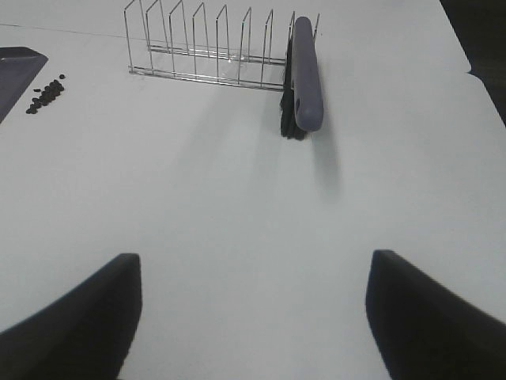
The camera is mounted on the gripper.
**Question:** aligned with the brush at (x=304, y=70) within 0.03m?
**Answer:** no

